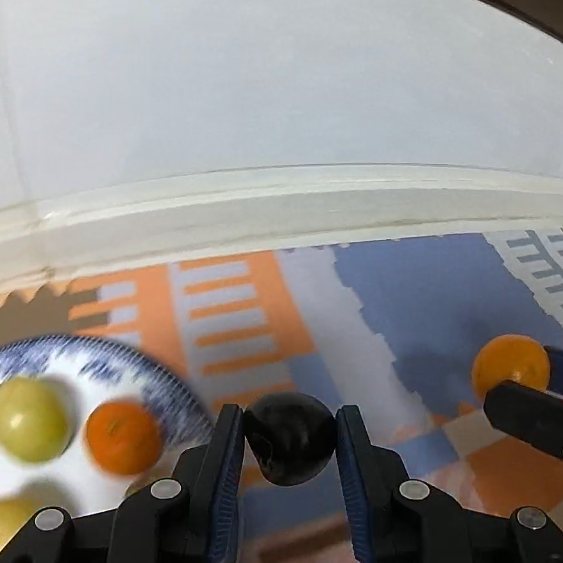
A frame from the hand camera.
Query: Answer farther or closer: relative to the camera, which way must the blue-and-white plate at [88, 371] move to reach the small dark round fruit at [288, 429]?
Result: closer
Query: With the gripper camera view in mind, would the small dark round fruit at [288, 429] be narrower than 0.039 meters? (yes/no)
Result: yes
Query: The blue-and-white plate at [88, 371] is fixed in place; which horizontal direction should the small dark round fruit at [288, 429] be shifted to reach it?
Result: left
